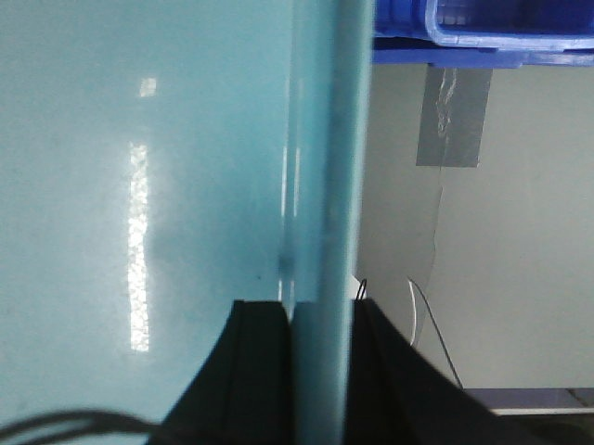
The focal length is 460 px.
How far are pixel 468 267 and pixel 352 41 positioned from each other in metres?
1.010

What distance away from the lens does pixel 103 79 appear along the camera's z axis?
153 mm

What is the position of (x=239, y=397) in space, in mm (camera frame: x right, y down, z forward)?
(-9, 31, 74)

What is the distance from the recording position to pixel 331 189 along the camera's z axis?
0.103 metres

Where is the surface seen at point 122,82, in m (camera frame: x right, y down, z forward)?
(-0.058, -0.041, 0.154)

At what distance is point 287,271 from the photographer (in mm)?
168

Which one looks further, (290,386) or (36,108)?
(36,108)

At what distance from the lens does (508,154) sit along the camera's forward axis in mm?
1007

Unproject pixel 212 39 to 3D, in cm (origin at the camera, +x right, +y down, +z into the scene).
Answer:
(-2.9, -5.8, 15.9)

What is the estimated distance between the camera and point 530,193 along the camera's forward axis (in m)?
1.032

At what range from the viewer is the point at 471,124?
1.013 meters

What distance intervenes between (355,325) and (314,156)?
0.060 meters

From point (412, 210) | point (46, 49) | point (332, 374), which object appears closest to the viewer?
point (332, 374)

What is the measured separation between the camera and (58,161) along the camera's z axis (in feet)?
0.514

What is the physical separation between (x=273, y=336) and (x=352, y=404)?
0.081 ft

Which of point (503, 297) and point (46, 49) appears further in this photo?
point (503, 297)

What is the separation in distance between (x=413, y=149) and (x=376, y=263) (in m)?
0.331

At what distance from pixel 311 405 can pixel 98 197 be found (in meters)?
0.116

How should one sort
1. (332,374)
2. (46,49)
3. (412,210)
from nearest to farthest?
(332,374), (46,49), (412,210)

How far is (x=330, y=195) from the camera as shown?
103mm

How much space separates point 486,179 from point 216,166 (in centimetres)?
97.4

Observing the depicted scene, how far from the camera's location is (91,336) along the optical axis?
16.9 cm

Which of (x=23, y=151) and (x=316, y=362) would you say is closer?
(x=316, y=362)
